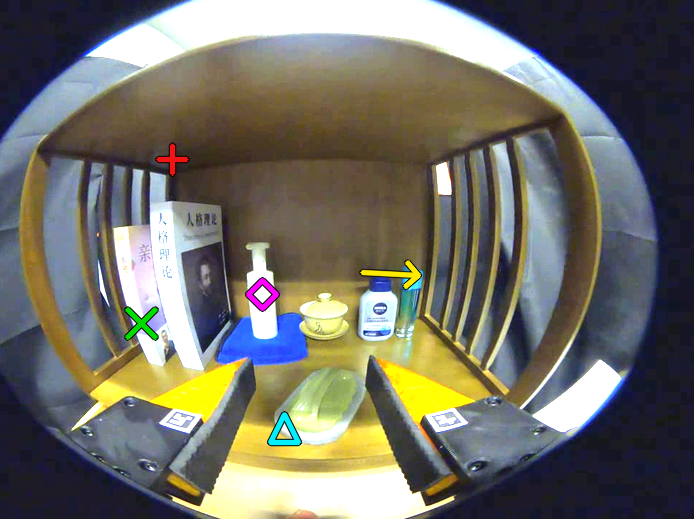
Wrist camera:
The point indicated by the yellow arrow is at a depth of 37.1 cm.
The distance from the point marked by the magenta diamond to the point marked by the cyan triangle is 22.9 cm.
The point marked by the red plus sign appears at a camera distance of 28.0 cm.
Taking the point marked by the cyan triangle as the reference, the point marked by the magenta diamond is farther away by 17.7 cm.
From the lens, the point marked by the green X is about 21.9 cm away.
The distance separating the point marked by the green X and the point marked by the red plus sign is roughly 30.5 cm.
